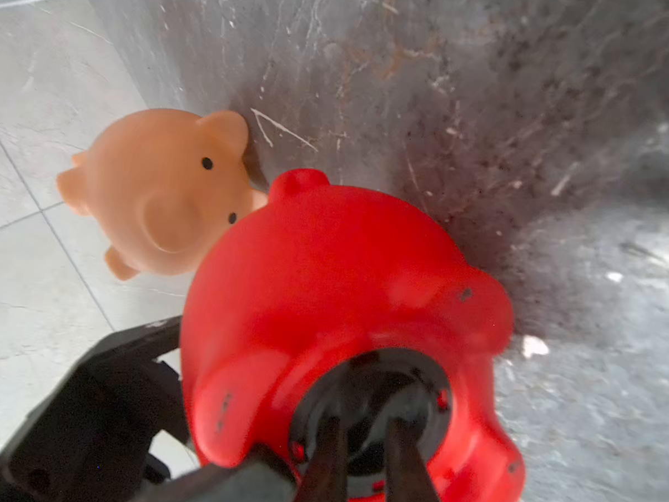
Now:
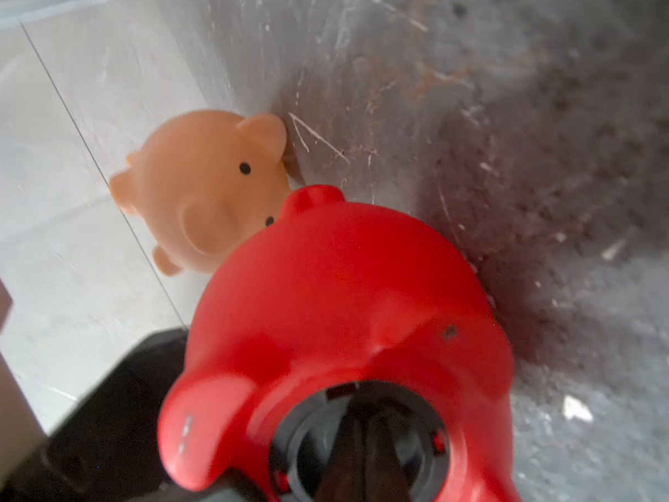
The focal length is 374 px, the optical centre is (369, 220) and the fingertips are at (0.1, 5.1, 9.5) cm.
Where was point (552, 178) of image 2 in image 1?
[509, 131]
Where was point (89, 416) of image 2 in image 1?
[53, 426]
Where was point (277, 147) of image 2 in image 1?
[239, 143]
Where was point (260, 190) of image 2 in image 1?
[223, 186]
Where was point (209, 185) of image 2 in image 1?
[169, 180]
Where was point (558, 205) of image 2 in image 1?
[514, 155]
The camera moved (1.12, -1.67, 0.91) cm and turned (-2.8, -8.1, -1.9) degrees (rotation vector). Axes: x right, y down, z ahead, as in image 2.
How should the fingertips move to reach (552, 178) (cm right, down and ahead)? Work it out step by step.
Match in image 1: (509, 131)
Lens distortion: small
Corrected for the turn = (509, 131) rotated by (2.8, 8.1, 1.9) degrees = (579, 111)
Disparity in y = 111 - 178 = -67 px
Pixels from centre = 111 - 220 = -109 px
Depth = (focal length × move down - pixels from centre × move ahead) / disparity = (374 × (-1.67) - (-109) × 0.91) / (-67) = (-624.58 - (-99.19)) / (-67) = -525.39 / (-67) = 7.8 cm
Right of the camera = (x - centre x) × depth / focal length = (552 - 369) × 7.8 / 374 = 3.8 cm
Down from the camera = (y - centre y) × depth / focal length = (178 - 220) × 7.8 / 374 = -0.9 cm
Offset = (right, down, depth) - fingertips = (3.8, -0.9, 7.8) - (0.1, 5.1, 9.5) = (3.7, -6.0, -1.7) cm
Between the fingers? no
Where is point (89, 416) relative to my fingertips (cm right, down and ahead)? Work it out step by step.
Match in image 1: (53, 426)
Lens distortion: small
Corrected for the turn = (53, 426) rotated by (2.8, 8.1, 1.9) degrees = (135, 376)
Disparity in x = 135 - 89 = 46 px
Pixels from centre = 135 - 369 = -234 px
Depth = (focal length × move right - pixels from centre × move ahead) / disparity = (374 × 1.12 - (-234) × 0.91) / 46 = (418.88 - (-212.94)) / 46 = 631.82 / 46 = 13.7 cm
Right of the camera ≈ -10.3 cm
Down from the camera ≈ 6.7 cm
Offset = (right, down, depth) - fingertips = (-10.3, 6.7, 13.7) - (0.1, 5.1, 9.5) = (-10.4, 1.6, 4.2) cm
Between the fingers? no
